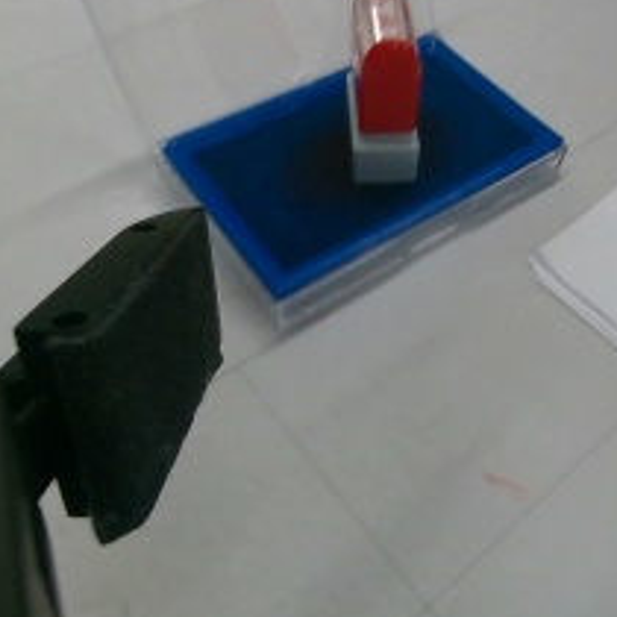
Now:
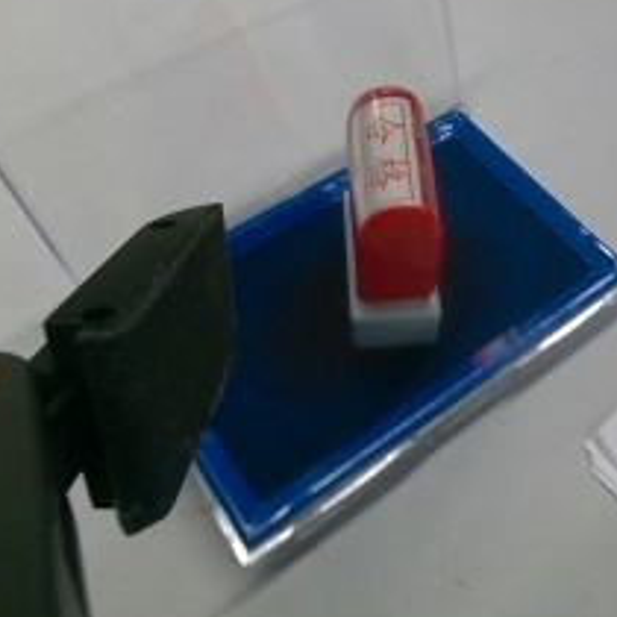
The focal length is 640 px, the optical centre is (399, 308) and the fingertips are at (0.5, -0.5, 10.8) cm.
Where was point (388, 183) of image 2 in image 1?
[382, 29]
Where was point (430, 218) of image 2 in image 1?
[413, 57]
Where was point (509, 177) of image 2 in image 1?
[473, 81]
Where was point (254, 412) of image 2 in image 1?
[278, 219]
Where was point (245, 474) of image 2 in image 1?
[275, 255]
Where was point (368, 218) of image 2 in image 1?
[367, 54]
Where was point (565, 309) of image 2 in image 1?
[513, 163]
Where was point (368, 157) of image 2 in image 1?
[368, 19]
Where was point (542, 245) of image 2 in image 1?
[496, 124]
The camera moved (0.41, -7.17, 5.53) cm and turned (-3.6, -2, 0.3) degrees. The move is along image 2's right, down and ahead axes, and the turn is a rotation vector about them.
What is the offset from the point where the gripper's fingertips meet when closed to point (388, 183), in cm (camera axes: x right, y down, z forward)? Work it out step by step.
Match in image 1: (382, 29)
Lens distortion: small
Without the rotation = (382, 29) rotated by (3.6, 2, -0.3) degrees = (403, -20)
Disparity in y = -20 − 183 = -203 px
Pixels from centre = -20 − 308 = -328 px
Depth = (focal length × move down − pixels from centre × move ahead) / disparity = (640 × (-7.17) − (-328) × 5.53) / (-203) = (-4588.8 − (-1813.84)) / (-203) = -2774.96 / (-203) = 13.7 cm
Right of the camera = (x − centre x) × depth / focal length = (388 − 399) × 13.7 / 640 = -0.2 cm
Down from the camera = (y − centre y) × depth / focal length = (183 − 308) × 13.7 / 640 = -2.7 cm
Offset = (right, down, depth) − fingertips = (-0.2, -2.7, 13.7) − (0.5, -0.5, 10.8) = (-0.7, -2.2, 2.9) cm
Would the fingertips close on that exact spot? no
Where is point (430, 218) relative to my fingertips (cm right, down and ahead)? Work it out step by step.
Match in image 1: (413, 57)
Lens distortion: small
Without the rotation = (413, 57) rotated by (3.6, 2, -0.3) degrees = (435, 9)
Disparity in y = 9 − 218 = -209 px
Pixels from centre = 9 − 308 = -299 px
Depth = (focal length × move down − pixels from centre × move ahead) / disparity = (640 × (-7.17) − (-299) × 5.53) / (-209) = (-4588.8 − (-1653.47)) / (-209) = -2935.33 / (-209) = 14.0 cm
Right of the camera = (x − centre x) × depth / focal length = (430 − 399) × 14.0 / 640 = 0.7 cm
Down from the camera = (y − centre y) × depth / focal length = (218 − 308) × 14.0 / 640 = -2.0 cm
Offset = (right, down, depth) − fingertips = (0.7, -2.0, 14.0) − (0.5, -0.5, 10.8) = (0.2, -1.5, 3.2) cm
Would the fingertips close on that exact spot? no
